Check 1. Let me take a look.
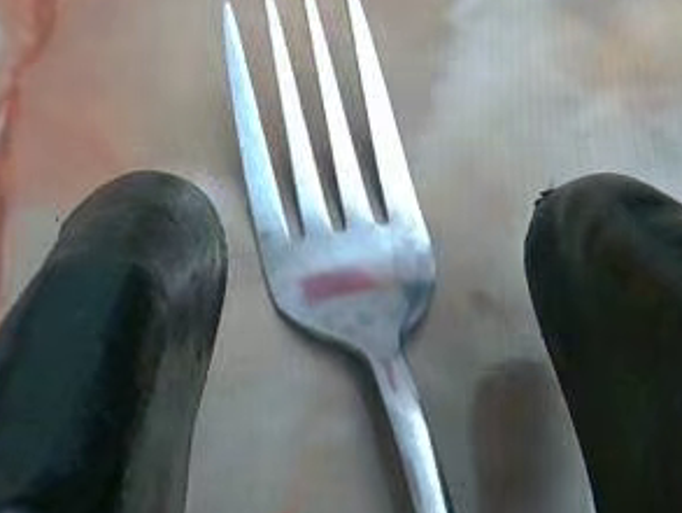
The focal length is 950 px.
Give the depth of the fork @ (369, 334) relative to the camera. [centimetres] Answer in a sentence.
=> It's 12.0 centimetres away.
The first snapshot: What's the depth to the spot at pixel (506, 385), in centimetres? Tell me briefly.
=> Approximately 11.7 centimetres.
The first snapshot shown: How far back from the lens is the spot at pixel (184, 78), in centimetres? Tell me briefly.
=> Depth: 14.7 centimetres.
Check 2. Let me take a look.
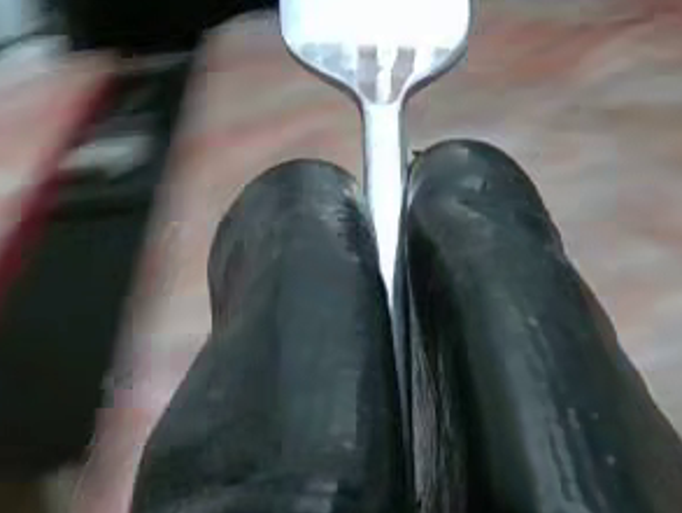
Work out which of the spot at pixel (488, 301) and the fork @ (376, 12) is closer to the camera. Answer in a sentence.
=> I'd say the spot at pixel (488, 301).
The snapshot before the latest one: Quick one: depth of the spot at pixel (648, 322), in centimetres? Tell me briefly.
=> 7.7 centimetres from the camera.
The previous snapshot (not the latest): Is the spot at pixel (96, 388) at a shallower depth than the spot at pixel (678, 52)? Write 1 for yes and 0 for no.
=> 1
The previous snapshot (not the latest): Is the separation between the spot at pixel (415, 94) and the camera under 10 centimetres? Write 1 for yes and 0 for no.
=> 0
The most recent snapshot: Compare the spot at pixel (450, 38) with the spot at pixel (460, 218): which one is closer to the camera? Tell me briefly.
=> Closer: the spot at pixel (460, 218)
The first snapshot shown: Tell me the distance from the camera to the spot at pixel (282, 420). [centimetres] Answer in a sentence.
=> I'd say 11.4 centimetres.
